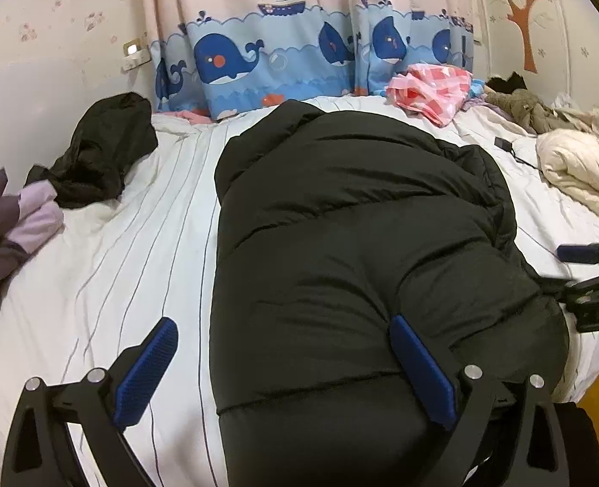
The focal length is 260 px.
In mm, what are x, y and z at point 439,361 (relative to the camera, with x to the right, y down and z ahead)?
(47, 39, 72)

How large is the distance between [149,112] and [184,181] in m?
0.37

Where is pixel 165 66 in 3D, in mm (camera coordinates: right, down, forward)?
(-581, -792, 858)

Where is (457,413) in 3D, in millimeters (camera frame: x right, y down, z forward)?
(46, 48, 53)

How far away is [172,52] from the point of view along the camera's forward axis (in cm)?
81.1

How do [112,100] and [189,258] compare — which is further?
[112,100]

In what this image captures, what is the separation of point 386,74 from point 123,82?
4.068 ft

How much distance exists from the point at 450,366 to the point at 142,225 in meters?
0.58

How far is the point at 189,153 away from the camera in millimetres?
771

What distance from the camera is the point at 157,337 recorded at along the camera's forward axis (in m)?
0.09

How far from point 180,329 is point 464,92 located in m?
1.19

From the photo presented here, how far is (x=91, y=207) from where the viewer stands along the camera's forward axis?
0.48 meters

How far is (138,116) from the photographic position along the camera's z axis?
66.1cm

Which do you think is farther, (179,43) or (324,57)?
(324,57)

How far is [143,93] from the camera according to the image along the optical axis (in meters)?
0.95

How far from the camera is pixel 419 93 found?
768 millimetres

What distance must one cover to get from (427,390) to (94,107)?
1.13 meters

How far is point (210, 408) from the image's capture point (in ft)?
0.60

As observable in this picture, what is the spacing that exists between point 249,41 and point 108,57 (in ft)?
2.41

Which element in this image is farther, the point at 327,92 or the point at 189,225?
the point at 327,92

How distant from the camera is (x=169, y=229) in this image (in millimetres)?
450

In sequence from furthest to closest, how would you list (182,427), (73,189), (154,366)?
1. (73,189)
2. (182,427)
3. (154,366)

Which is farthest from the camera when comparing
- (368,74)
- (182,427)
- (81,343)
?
(368,74)
